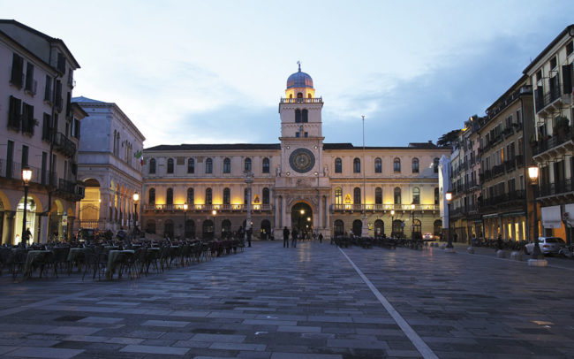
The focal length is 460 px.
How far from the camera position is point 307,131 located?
75.7 meters

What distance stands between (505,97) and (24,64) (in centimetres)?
4168

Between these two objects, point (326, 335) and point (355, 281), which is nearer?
point (326, 335)

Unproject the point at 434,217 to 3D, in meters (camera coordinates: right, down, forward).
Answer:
(24.47, 6.35, 76.00)

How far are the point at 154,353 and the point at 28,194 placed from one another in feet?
90.2

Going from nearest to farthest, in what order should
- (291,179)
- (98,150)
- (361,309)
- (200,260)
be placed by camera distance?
(361,309)
(200,260)
(98,150)
(291,179)

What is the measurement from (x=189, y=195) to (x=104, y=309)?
7018 centimetres

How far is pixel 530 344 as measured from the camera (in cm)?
647

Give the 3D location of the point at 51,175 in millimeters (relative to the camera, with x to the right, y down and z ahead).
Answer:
(-16144, -273, 31516)

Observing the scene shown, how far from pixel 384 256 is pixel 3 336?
76.8 feet

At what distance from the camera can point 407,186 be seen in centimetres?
7719

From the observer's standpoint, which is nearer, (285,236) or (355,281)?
(355,281)

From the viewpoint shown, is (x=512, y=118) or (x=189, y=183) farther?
(x=189, y=183)

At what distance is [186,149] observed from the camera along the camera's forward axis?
257 feet

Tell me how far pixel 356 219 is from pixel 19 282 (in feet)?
215

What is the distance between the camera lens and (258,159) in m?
78.3

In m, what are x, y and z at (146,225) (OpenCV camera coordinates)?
(-23.34, 7.68, 76.12)

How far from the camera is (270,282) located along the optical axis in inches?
535

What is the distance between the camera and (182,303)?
965 centimetres

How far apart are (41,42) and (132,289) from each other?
27.3 meters

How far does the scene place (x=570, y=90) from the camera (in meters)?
31.1

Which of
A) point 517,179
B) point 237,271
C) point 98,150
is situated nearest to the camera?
point 237,271

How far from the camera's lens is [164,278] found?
14.5m
